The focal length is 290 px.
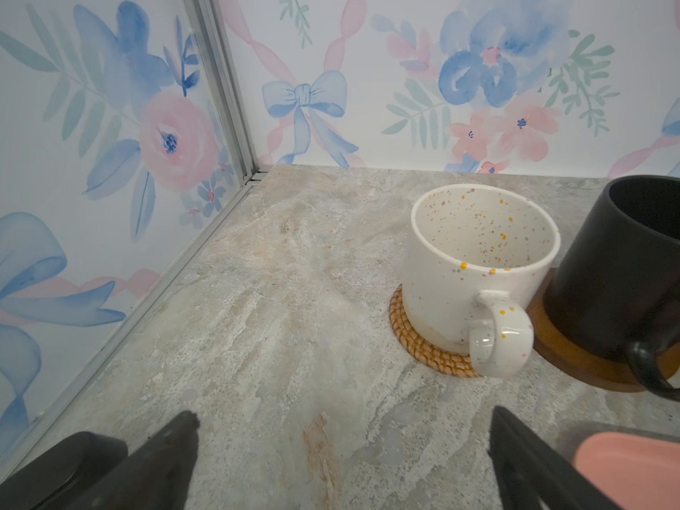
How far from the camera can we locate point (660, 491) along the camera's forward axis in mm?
160

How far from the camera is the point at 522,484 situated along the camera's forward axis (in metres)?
0.077

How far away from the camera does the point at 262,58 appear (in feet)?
1.451

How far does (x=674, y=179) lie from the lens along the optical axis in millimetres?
192

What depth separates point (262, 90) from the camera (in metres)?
0.471

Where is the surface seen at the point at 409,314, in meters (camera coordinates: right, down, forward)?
(0.054, 0.044, 0.225)

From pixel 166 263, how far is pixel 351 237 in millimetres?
259

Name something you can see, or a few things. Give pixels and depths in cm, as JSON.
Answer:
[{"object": "cream mug", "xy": [445, 283], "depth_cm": 17.2}]

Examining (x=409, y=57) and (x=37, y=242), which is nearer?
(x=37, y=242)

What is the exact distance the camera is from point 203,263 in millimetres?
332

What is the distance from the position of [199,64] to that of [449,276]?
0.460 metres

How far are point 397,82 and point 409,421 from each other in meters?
0.413

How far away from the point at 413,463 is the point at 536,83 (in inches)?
17.78

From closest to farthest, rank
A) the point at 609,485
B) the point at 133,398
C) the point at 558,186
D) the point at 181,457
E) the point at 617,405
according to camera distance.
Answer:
the point at 181,457, the point at 609,485, the point at 617,405, the point at 133,398, the point at 558,186

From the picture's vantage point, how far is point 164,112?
37.2 centimetres

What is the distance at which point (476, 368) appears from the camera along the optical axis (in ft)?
0.541

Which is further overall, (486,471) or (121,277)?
(121,277)

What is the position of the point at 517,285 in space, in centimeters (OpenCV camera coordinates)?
(10.0, 1.6, 16.0)
